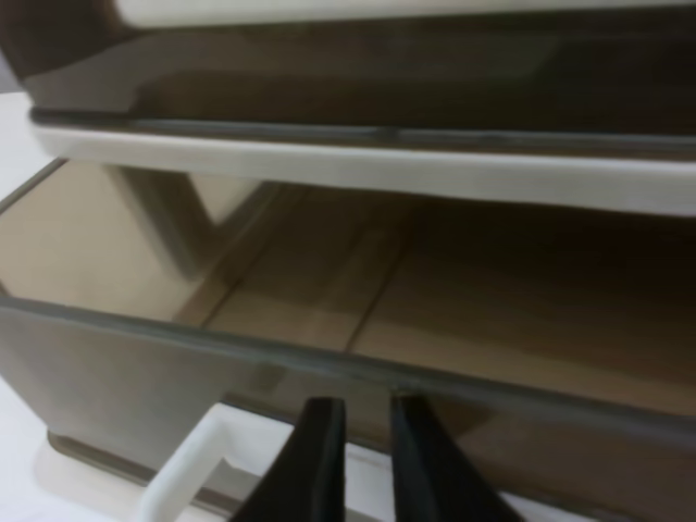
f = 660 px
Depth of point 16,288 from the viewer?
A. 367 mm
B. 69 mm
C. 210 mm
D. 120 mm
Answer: C
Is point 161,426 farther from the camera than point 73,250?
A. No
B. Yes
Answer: A
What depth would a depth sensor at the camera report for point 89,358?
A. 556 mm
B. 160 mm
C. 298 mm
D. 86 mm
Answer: B
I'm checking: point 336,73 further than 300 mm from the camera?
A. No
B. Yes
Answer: A
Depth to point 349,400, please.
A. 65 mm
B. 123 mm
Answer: B
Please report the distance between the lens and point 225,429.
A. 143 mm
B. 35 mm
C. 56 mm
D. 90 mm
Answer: A
